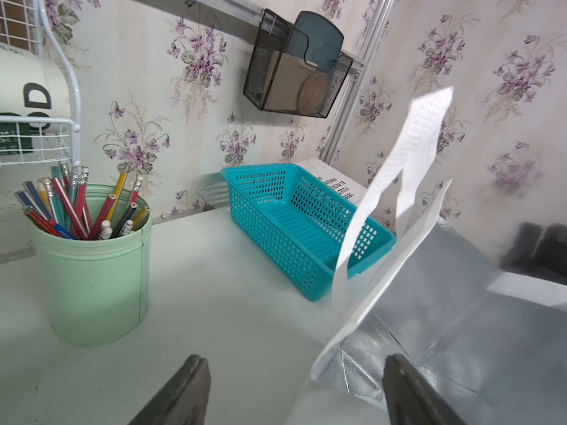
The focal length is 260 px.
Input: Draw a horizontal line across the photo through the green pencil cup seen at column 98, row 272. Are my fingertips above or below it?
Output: below
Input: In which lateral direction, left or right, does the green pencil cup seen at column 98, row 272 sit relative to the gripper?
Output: left
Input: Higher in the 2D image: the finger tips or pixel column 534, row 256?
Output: pixel column 534, row 256
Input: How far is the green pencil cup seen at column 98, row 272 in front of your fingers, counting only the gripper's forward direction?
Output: 148 mm
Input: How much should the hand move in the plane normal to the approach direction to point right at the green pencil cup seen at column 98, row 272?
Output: left: 203 mm, down: 74 mm
